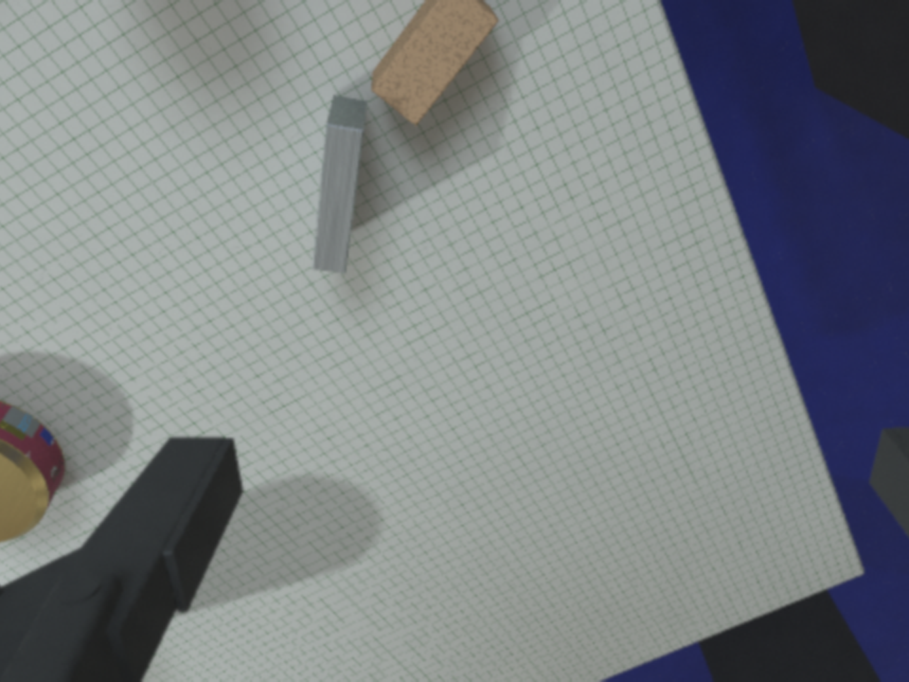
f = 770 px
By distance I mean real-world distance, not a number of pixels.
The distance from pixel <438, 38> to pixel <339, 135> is 56 millimeters.
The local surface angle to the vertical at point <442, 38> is 90°.
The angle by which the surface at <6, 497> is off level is 0°.
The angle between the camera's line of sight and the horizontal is 58°.
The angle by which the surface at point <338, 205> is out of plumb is 90°.
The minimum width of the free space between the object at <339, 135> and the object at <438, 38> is 13 millimeters.
